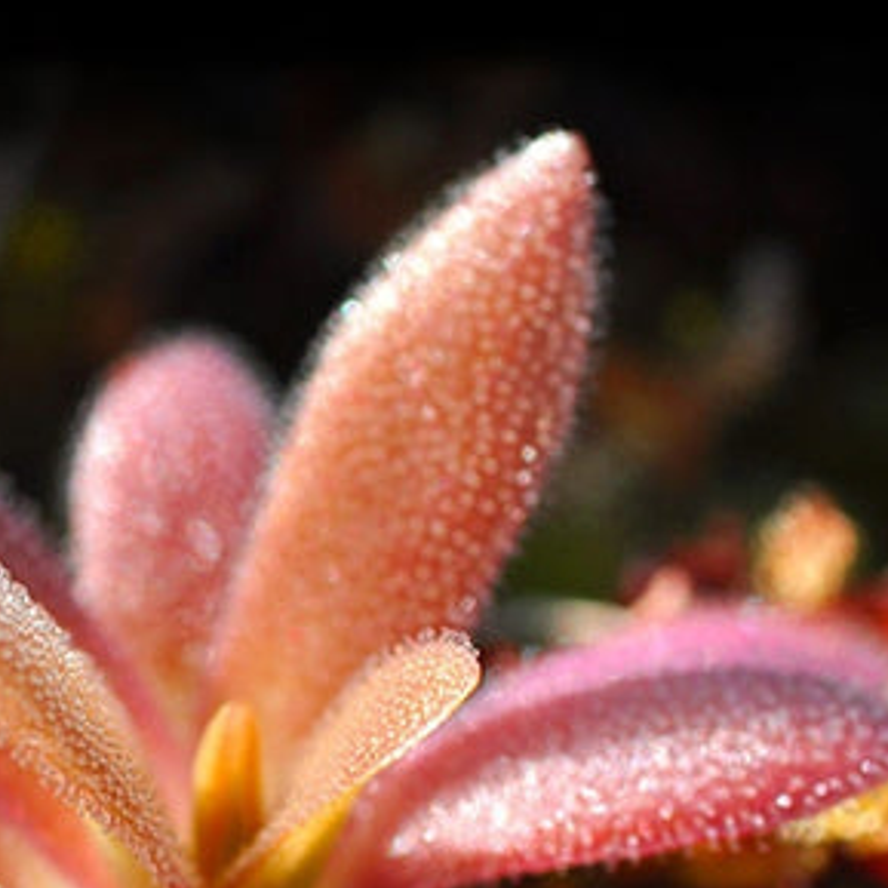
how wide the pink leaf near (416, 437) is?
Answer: Around 0.6cm
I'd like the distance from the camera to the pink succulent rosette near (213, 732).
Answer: Around 6.9cm
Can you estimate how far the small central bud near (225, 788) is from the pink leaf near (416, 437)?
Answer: Around 1.0cm
